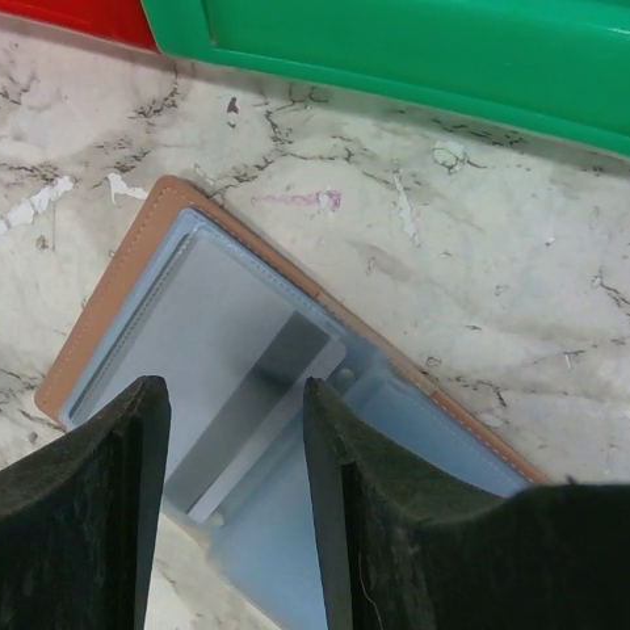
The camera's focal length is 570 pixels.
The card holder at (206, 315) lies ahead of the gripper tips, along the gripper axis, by 0.034 m.
